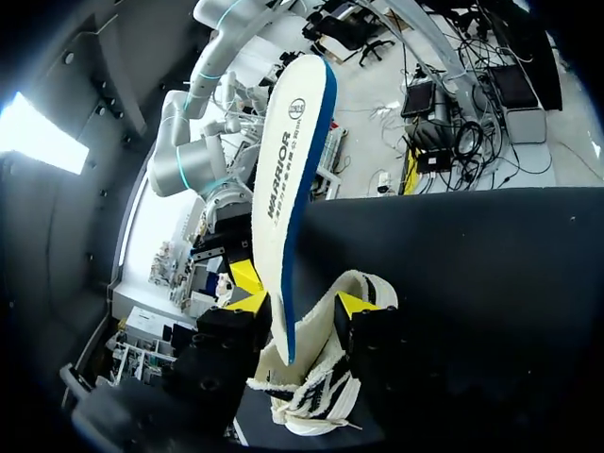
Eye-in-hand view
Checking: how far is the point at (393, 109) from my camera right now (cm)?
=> approximately 142.9 cm
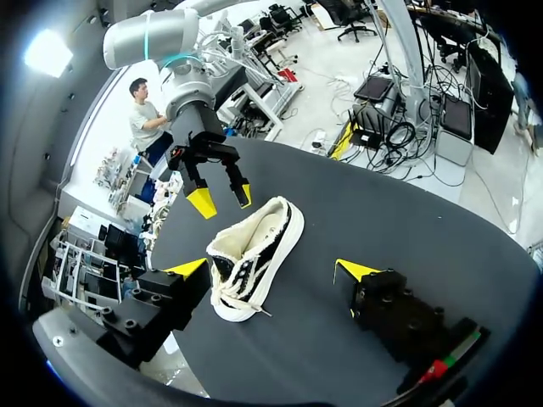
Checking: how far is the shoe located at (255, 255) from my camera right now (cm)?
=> approximately 24.2 cm
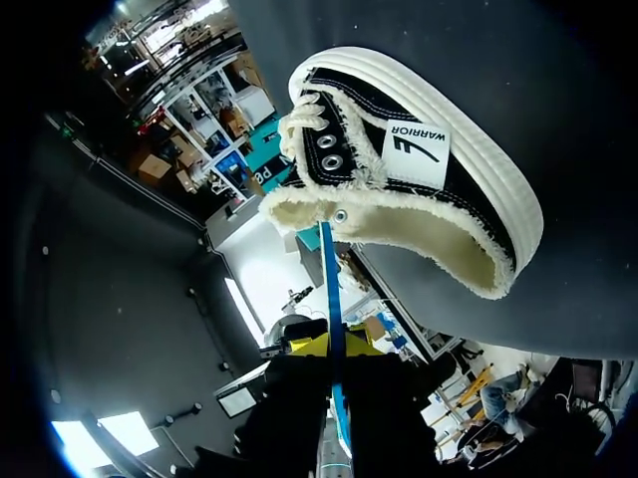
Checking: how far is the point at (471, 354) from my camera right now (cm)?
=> approximately 214.6 cm
